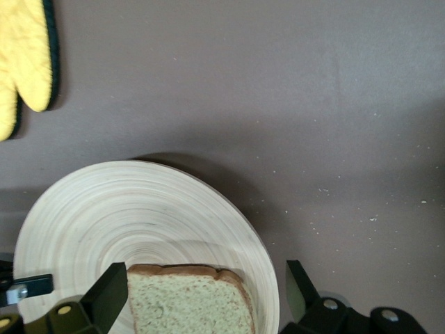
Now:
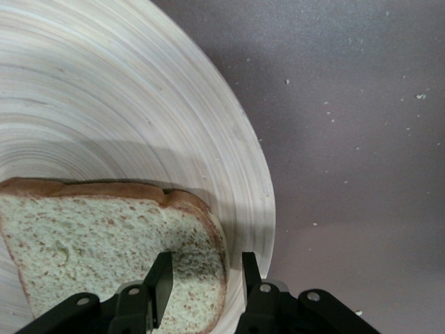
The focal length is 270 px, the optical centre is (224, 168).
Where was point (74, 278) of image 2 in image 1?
[165, 326]
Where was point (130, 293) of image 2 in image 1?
on the gripper
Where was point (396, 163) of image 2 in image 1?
[367, 262]
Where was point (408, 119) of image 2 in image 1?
[368, 234]
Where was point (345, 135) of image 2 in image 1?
[328, 243]
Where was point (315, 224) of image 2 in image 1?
hidden
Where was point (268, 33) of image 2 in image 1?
[273, 190]
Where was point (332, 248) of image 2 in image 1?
hidden
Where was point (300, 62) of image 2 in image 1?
[293, 204]
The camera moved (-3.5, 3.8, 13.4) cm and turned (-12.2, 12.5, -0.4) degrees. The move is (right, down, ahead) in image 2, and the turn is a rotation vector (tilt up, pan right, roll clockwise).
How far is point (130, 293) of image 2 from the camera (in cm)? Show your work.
In image 1: it moves with the camera, so can't triangulate
Depth by eye ≈ 11.4 cm
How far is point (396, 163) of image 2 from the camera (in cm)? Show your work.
In image 1: (367, 262)
Lens distortion: small
Corrected for the turn = (367, 262) rotated by (12.2, -12.5, 0.4) degrees = (293, 197)
Shift in x = 293 - 396 = -103 px
Pixels from centre = 293 - 224 = 69 px
Depth = (focal length · move right - pixels from centre · move ahead) / shift = (270 · (-3.5) - 69 · 13.4) / (-103) = (-945 - 924.6) / (-103) = -1869.6 / (-103) = 18.2 cm
